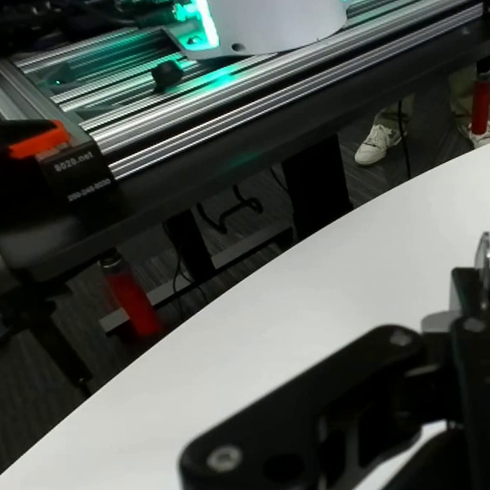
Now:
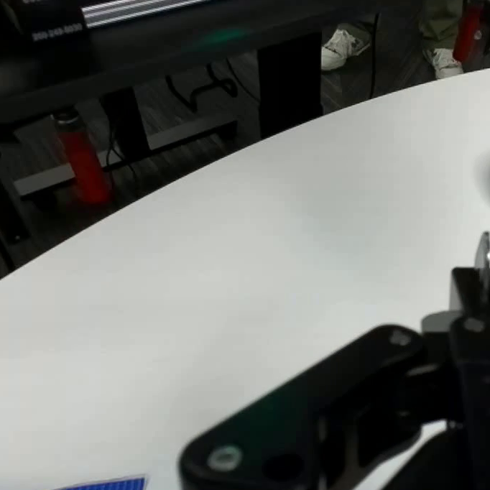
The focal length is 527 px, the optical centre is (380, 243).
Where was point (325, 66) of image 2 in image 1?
[366, 161]
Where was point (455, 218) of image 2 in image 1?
hidden
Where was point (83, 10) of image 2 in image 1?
[110, 166]
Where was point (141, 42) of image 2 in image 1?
[162, 184]
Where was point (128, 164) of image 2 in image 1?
[197, 286]
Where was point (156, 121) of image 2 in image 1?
[220, 241]
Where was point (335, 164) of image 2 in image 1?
[359, 260]
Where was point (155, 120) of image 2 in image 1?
[218, 240]
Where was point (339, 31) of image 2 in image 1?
[375, 127]
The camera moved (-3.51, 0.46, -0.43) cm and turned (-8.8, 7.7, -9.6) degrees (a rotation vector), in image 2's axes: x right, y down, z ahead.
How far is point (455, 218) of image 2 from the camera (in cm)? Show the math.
Match in image 1: hidden, so can't triangulate
Estimated depth: about 41.2 cm
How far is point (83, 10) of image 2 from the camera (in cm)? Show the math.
Match in image 1: (110, 166)
Lens distortion: small
Corrected for the turn = (110, 166) rotated by (8.8, -7.7, 9.6) degrees = (25, 14)
Shift in x = 25 - 83 = -58 px
Pixels from centre = 25 - 380 = -355 px
Depth = (focal length * move right - pixels from centre * move ahead) / shift = (527 * (-3.51) - (-355) * (-0.43)) / (-58) = (-1849.77 - 152.65) / (-58) = -2002.42 / (-58) = 34.5 cm
